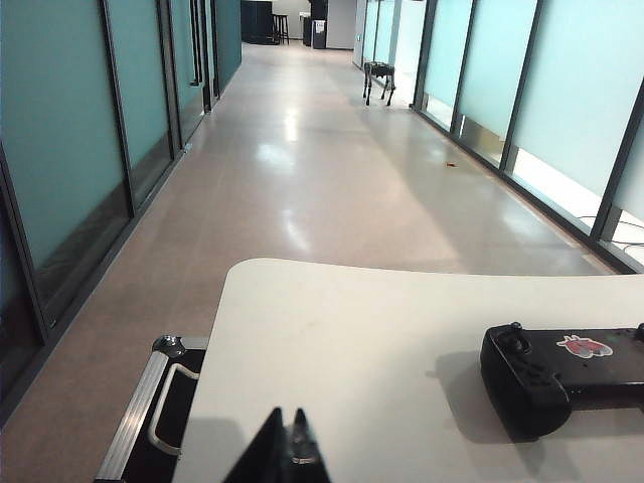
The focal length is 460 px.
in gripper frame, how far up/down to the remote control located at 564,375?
down by 22.3 centimetres

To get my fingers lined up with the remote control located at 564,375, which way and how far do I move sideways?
right by 21.5 centimetres

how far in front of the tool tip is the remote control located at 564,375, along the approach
23.8 centimetres

